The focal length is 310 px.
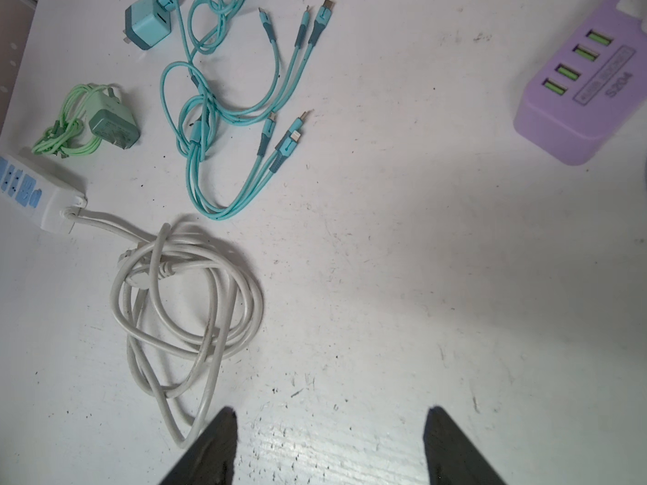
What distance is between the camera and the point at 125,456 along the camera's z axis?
0.287m

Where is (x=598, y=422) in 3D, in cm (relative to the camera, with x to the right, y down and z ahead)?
(14.4, 8.8, 15.6)

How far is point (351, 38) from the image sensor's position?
266 mm

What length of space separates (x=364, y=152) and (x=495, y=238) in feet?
0.362

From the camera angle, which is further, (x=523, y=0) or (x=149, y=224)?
(x=149, y=224)

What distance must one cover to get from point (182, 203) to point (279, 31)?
7.25 inches

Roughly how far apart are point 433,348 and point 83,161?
462 mm

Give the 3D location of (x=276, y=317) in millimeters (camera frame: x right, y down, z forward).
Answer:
(-37, 56, 247)

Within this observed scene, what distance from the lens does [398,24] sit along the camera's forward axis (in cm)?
24.9

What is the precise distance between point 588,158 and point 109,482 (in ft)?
1.470

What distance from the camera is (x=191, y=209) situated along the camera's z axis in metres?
0.309

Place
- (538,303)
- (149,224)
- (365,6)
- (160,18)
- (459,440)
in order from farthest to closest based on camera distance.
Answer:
(160,18) → (149,224) → (365,6) → (538,303) → (459,440)

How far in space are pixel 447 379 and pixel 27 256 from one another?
1.733 ft

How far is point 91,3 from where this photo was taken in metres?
0.477

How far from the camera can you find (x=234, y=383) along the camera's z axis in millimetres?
252

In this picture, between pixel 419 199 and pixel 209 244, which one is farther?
pixel 209 244

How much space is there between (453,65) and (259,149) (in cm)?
16.8

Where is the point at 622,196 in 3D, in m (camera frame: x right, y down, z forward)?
(0.169, -0.024, 0.169)

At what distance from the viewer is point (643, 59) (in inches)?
5.98

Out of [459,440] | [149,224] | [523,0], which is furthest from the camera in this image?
[149,224]

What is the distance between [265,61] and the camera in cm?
30.4

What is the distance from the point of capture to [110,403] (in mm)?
307

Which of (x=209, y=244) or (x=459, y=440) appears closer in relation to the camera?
(x=459, y=440)
